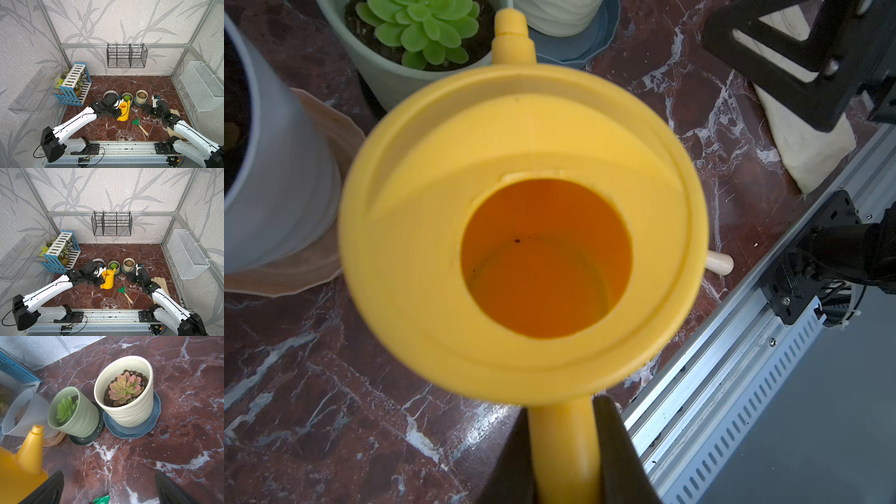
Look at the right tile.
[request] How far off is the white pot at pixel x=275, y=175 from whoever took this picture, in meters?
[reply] 0.126 meters
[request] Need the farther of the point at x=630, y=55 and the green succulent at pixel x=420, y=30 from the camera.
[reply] the point at x=630, y=55
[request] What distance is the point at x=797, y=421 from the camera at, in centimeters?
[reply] 35.3 centimeters
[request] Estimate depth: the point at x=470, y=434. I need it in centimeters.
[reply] 24.6 centimeters
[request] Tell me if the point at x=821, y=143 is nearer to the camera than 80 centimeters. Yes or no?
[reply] yes
